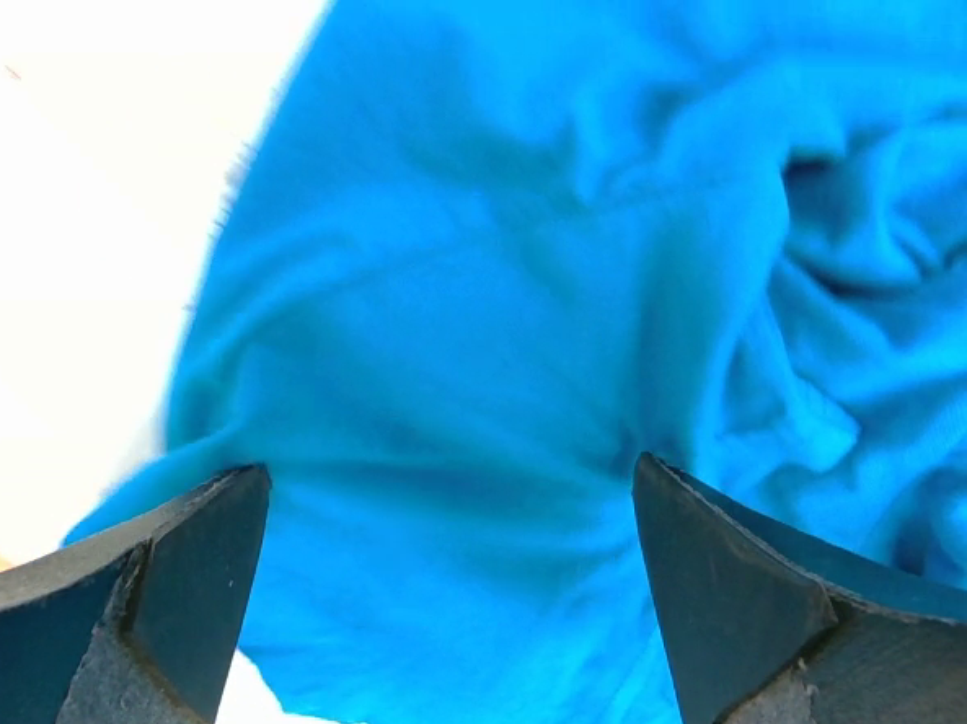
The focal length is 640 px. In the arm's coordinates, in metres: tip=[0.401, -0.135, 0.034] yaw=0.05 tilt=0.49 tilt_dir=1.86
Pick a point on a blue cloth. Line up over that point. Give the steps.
Blue cloth: at (540, 240)
Spot straight below the gripper: (447, 473)
Gap right in the image ≈ 0.020 m
Gap up in the image ≈ 0.053 m
Image right, in the arm's axes = (cos(yaw), sin(yaw)) = (cos(0.05), sin(0.05)) = (0.999, 0.050)
Image up, in the arm's axes = (-sin(yaw), cos(yaw)) = (-0.050, 0.999)
Move = gap right × image right + gap up × image up = 0.020 × (0.999, 0.050) + 0.053 × (-0.050, 0.999) = (0.017, 0.054) m
Goal = tip + move = (0.401, -0.135) + (0.017, 0.054) = (0.418, -0.081) m
Length of the move = √(0.017² + 0.054²) = 0.057 m
Lined up before moving (within 0.02 m)? 0.057 ≥ 0.02, so no
